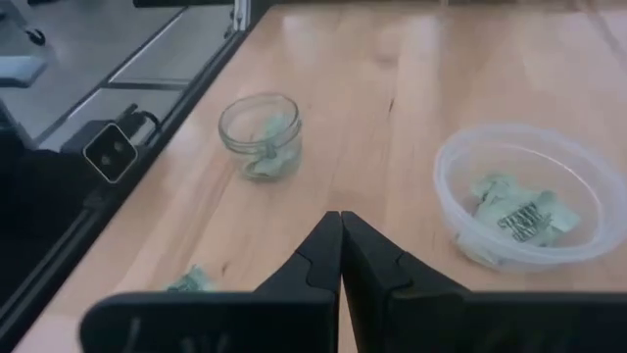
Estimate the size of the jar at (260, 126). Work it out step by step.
Actual size ≈ 7.9 cm
Opposite edges: (260, 94), (260, 179)
Size in pixels = 179 − 94 = 85 px
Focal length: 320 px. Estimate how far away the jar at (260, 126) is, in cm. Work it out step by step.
Distance = focal length × actual size ÷ size in pixels = 320 × 7.9 ÷ 85 = 29.7 cm
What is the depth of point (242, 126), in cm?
28.9
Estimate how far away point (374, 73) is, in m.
0.38
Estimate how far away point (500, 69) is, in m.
0.36
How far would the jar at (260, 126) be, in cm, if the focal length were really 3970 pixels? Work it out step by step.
Distance = focal length × actual size ÷ size in pixels = 3970 × 7.9 ÷ 85 = 369.0 cm
